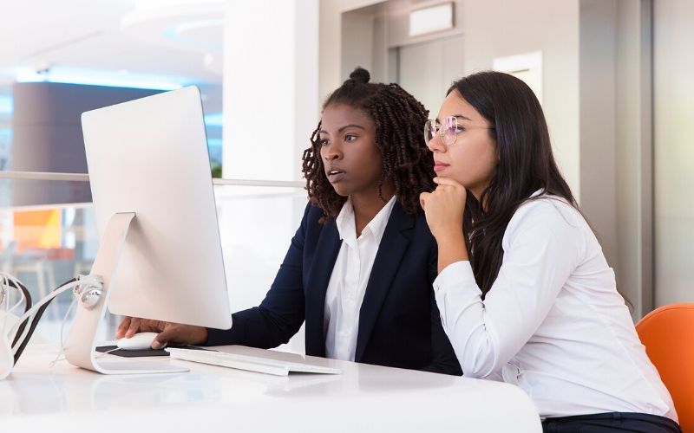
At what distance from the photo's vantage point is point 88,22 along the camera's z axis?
30.2 feet

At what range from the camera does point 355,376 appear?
1.32 m

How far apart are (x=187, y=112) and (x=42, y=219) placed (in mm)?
2547

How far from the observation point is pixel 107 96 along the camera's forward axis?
467 inches

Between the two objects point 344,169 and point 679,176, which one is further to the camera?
point 679,176

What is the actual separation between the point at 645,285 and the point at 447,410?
112 inches

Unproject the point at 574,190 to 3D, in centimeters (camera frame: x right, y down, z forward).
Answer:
(98, -11, 376)

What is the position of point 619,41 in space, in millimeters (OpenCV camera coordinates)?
(1182, -761, 3777)

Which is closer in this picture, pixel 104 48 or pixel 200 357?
pixel 200 357

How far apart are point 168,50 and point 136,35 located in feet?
9.71

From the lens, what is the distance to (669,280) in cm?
369

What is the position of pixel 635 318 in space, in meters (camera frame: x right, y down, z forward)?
(1.25, 0.44, 3.78)

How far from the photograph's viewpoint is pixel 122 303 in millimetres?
1577

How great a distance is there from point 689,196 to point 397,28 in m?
1.89

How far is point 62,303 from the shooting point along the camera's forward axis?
14.0 ft

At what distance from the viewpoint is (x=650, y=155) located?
3.75 metres

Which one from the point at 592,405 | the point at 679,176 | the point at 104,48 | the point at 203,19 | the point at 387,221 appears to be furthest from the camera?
the point at 104,48

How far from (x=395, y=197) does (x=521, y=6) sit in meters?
2.32

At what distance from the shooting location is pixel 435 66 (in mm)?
4617

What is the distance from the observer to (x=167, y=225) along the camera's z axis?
139cm

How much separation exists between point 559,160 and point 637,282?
2.04 ft

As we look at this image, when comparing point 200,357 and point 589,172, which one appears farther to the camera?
point 589,172

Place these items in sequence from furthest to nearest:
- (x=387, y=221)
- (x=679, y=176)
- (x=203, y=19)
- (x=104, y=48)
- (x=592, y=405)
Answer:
(x=104, y=48) → (x=203, y=19) → (x=679, y=176) → (x=387, y=221) → (x=592, y=405)
